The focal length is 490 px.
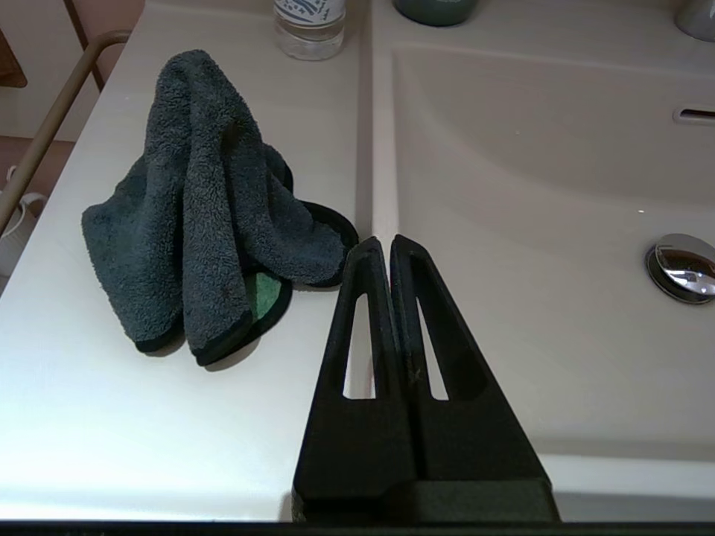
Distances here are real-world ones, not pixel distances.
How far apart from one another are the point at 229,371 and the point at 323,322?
0.062 meters

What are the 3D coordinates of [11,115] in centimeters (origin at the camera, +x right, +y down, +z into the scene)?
(-46.6, -20.6, 63.4)

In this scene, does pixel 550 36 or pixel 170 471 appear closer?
pixel 170 471

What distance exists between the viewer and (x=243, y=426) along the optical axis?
0.251 metres

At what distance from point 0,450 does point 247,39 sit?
0.399 meters

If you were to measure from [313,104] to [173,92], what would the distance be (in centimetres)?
21.4

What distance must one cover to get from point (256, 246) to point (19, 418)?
5.95 inches

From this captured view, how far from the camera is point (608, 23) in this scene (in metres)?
0.420

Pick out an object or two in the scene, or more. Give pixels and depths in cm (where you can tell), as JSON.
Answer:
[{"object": "dark charcoal towel", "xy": [202, 208], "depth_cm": 23.2}, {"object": "chrome drain plug", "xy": [689, 266]}]

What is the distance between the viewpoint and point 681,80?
1.236ft

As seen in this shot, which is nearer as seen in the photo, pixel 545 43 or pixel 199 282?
pixel 199 282

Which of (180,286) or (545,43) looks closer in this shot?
(180,286)

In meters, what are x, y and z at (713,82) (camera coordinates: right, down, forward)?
(0.271, -0.142, 0.376)

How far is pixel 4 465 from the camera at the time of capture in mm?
227

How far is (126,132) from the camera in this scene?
0.375 m

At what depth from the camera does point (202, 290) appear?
0.790 feet

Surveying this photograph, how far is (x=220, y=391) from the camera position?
261mm

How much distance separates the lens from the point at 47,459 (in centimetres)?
23.1
